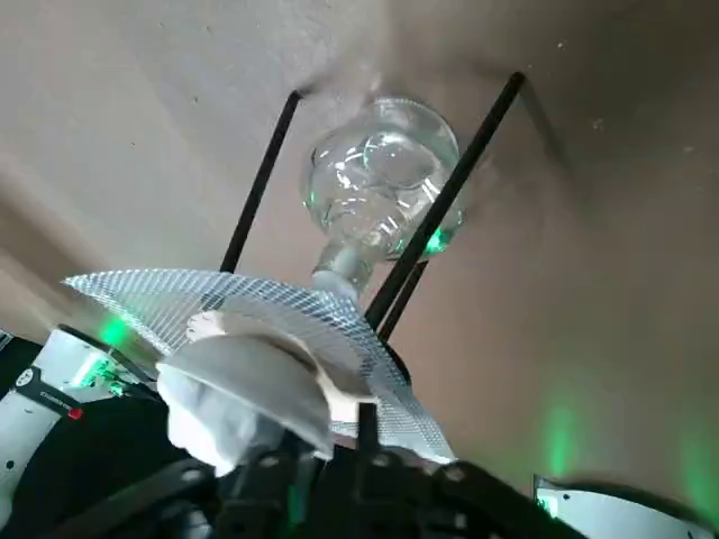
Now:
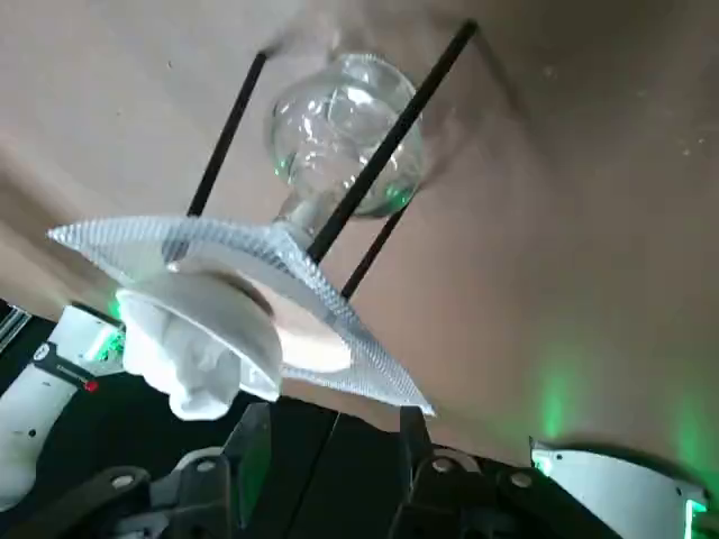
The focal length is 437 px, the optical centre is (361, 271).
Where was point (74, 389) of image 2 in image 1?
[57, 416]
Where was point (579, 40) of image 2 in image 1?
[630, 97]
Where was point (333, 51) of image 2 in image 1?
[371, 94]
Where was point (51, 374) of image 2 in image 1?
[33, 401]
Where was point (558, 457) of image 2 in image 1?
[565, 497]
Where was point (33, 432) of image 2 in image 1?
[11, 464]
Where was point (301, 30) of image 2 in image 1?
[339, 73]
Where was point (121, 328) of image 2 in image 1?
[111, 354]
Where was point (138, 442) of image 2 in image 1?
[123, 473]
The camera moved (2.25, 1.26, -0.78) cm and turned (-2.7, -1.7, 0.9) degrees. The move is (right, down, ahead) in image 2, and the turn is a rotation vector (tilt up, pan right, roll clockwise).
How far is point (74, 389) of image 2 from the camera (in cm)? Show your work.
In image 1: (57, 416)
Lens distortion: small
With the camera's turn undone = (57, 416) rotated by (2.7, 1.7, -0.9) degrees = (82, 395)
Disparity in x = 82 - 74 = 8 px, too small to triangulate
Depth by eye: about 90.1 cm
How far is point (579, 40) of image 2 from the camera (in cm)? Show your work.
In image 1: (630, 97)
Lens distortion: small
With the camera's turn undone = (630, 97) rotated by (2.7, 1.7, -0.9) degrees = (651, 65)
Disparity in x = 651 - 579 = 72 px
Pixels from centre = 651 - 361 = 290 px
Depth = (focal length * move right - pixels from centre * move ahead) / disparity = (437 * 2.25 - 290 * (-0.78)) / 72 = (983.25 - (-226.2)) / 72 = 1209.45 / 72 = 16.8 cm
